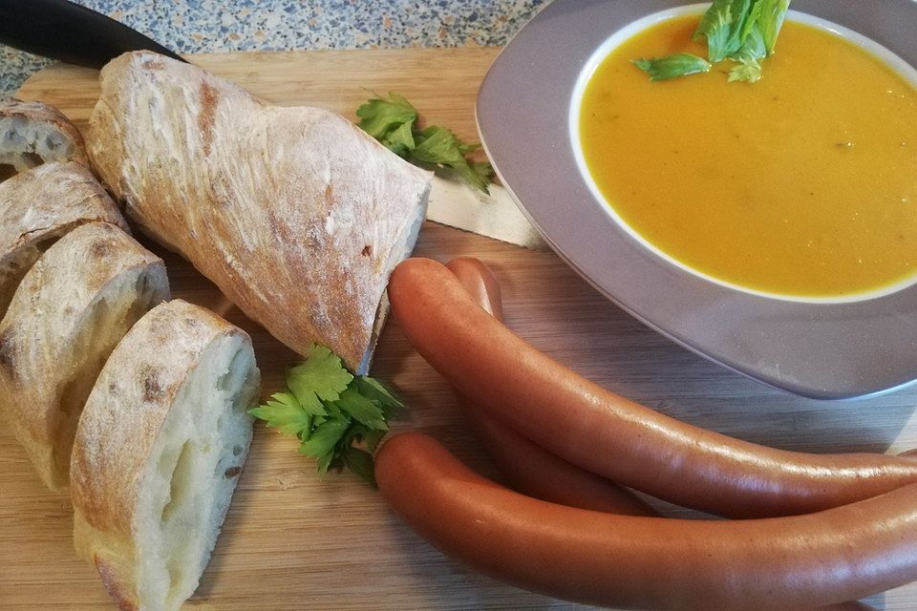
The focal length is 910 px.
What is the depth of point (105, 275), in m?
0.283
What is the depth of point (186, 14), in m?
0.419
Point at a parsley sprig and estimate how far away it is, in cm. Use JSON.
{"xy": [331, 413], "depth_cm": 28.5}
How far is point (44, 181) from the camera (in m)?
0.305
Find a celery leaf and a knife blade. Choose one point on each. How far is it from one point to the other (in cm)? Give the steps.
Celery leaf: pixel (672, 66), depth: about 34.6 cm
Knife blade: pixel (481, 213), depth: about 34.3 cm
Offset across the image: about 9.2 cm
Depth offset = 34.6 - 34.3 = 0.3 cm
Distance = sqrt(offset across the image^2 + depth offset^2) = sqrt(9.2^2 + 0.3^2) = 9.2 cm
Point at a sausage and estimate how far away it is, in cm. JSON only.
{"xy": [522, 451], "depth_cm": 28.0}
